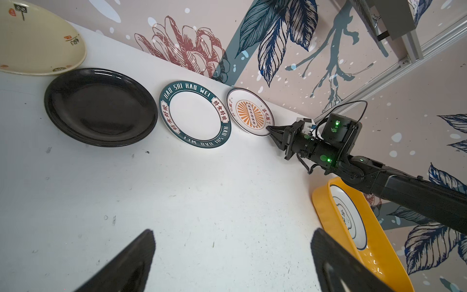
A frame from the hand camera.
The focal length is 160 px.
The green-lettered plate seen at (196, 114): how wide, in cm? 17.8 cm or so.
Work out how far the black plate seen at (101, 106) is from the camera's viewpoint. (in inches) It's 10.7 in away.
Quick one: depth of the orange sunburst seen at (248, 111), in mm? Approximately 539 mm.
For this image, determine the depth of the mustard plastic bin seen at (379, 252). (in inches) Depth: 21.4 in.
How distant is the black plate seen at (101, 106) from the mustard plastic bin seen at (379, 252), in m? The distance is about 0.855 m.
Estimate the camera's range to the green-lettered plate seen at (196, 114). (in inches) Approximately 15.7 in.
